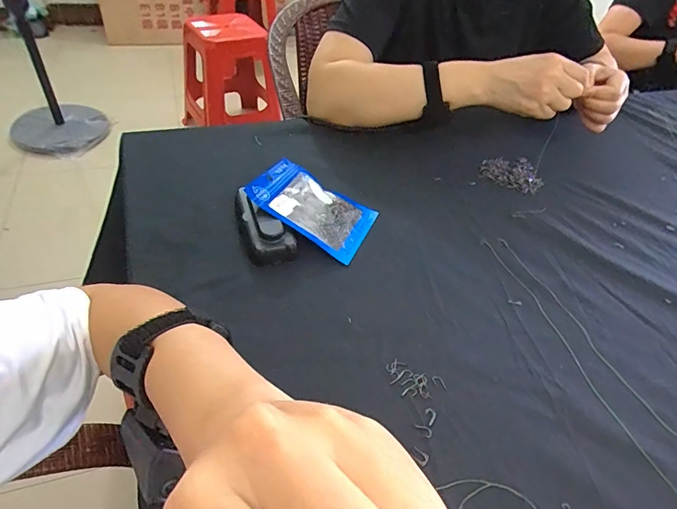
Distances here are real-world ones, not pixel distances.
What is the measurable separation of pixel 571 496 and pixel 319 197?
354 mm

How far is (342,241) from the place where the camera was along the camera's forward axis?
0.451 m

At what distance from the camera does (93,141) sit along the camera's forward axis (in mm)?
1959

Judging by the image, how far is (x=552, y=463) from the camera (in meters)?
0.320

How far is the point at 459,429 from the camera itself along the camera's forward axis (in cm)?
32.8

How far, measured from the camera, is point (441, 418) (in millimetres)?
333

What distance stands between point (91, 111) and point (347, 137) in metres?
2.036

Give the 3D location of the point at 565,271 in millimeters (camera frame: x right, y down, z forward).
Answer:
(251, 19, 469)

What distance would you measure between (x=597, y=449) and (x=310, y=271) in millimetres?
281

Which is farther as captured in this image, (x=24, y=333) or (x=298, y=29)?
(x=298, y=29)

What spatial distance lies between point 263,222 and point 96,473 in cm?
90.5

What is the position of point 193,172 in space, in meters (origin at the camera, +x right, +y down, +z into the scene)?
(-0.215, -0.121, 0.629)

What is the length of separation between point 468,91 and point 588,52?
1.250ft

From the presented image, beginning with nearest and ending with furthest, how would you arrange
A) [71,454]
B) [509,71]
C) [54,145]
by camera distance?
[71,454] < [509,71] < [54,145]

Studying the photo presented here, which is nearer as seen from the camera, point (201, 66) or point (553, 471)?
point (553, 471)

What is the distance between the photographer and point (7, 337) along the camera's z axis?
0.241 m

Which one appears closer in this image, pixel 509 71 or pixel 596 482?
pixel 596 482

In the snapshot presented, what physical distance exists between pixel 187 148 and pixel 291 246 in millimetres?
275

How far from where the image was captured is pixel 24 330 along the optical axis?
0.249 metres

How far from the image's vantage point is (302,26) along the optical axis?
1.083 metres

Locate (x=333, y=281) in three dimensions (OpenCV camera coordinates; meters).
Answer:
(-0.004, 0.026, 0.415)

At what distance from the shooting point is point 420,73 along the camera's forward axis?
556 millimetres

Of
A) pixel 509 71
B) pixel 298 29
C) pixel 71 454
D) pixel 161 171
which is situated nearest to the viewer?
pixel 71 454
